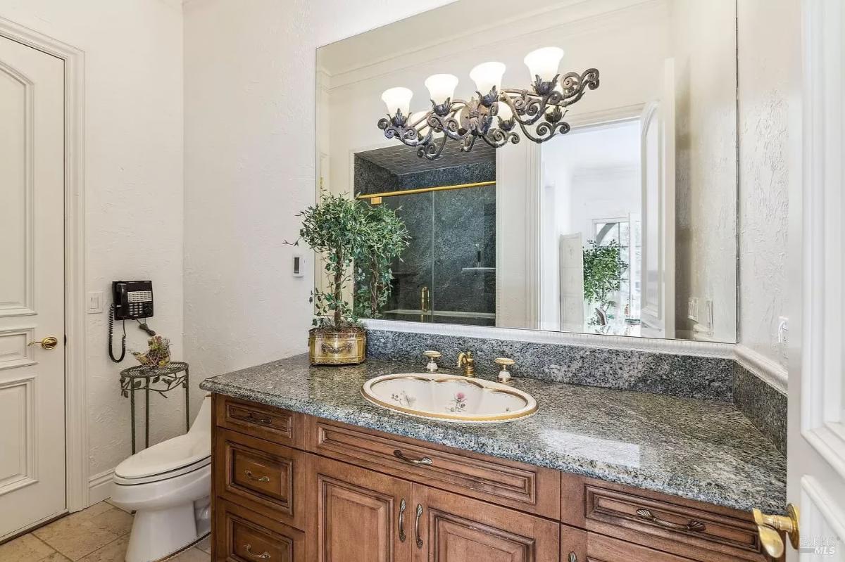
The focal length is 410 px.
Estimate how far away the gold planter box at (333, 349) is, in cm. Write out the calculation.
Opposite edges: (308, 346), (366, 345)
True size ≈ 23.8 cm
Size in the image = √((366 − 308)² + (346 − 345)²) = 58 px
Distance = focal length × true size ÷ size in the image = 410 × 23.8 ÷ 58 = 168.2 cm
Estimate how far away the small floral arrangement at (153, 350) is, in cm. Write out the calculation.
Opposite edges: (132, 354), (171, 354)
True size ≈ 20.5 cm
Size in the image = 171 − 132 = 39 px
Distance = focal length × true size ÷ size in the image = 410 × 20.5 ÷ 39 = 215.5 cm
